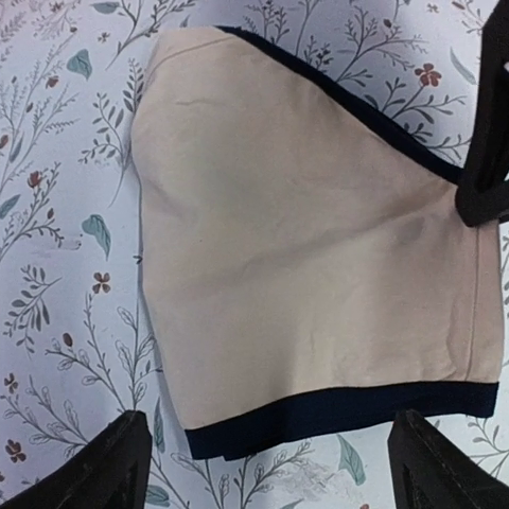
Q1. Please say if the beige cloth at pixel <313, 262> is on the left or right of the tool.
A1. It's right for the beige cloth at pixel <313, 262>.

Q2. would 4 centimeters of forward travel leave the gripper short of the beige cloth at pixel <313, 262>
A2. yes

